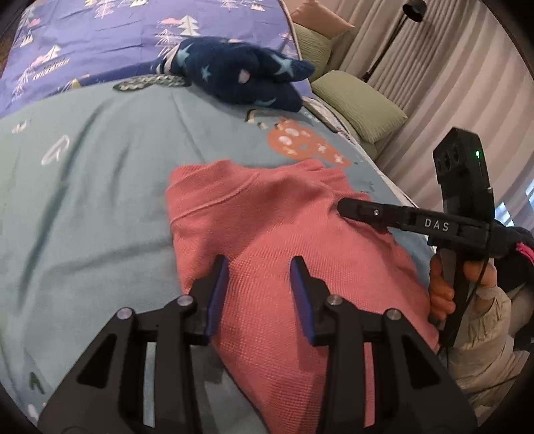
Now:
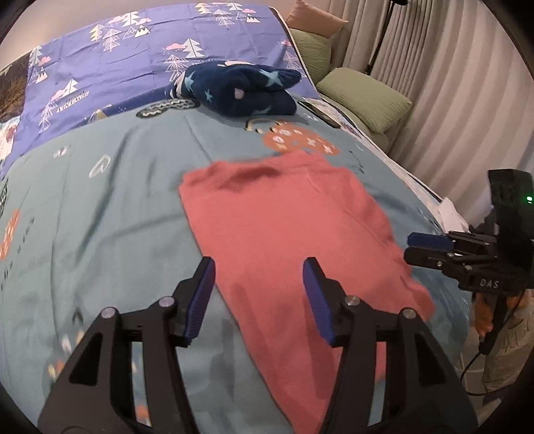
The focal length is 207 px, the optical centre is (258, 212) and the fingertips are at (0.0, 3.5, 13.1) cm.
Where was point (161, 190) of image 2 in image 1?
[131, 193]
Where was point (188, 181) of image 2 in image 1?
[171, 183]
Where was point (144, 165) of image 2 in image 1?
[112, 155]
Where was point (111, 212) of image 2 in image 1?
[62, 225]
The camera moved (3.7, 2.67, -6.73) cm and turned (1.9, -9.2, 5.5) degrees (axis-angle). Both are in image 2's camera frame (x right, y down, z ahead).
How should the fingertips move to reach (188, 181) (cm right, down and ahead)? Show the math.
In image 1: (171, 183)
Lens distortion: small
Without the rotation = (171, 183) rotated by (-1.9, 9.2, -5.5) degrees = (206, 198)
Shift in x = 206 − 188 = 18 px
Pixels from centre = 206 − 258 = -52 px
Depth = (focal length × move right − pixels from centre × move ahead) ÷ shift = (207 × 3.7 − (-52) × (-6.73)) ÷ 18 = (765.9 − 349.96) ÷ 18 = 415.94 ÷ 18 = 23.1 cm
Right of the camera ≈ -8.2 cm
Down from the camera ≈ -3.6 cm
Offset = (right, down, depth) − fingertips = (-8.2, -3.6, 23.1) − (0.0, 3.5, 13.1) = (-8.2, -7.1, 10.0) cm
Would closing now pinch that exact spot? no
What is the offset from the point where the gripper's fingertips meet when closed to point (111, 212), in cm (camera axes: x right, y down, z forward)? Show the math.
In image 1: (62, 225)
Lens distortion: too large to triangulate
Depth ≈ 19.2 cm
Right of the camera ≈ -16.7 cm
Down from the camera ≈ 0.0 cm
Offset = (right, down, depth) − fingertips = (-16.7, 0.0, 19.2) − (0.0, 3.5, 13.1) = (-16.7, -3.5, 6.1) cm
Would closing now pinch that exact spot? no
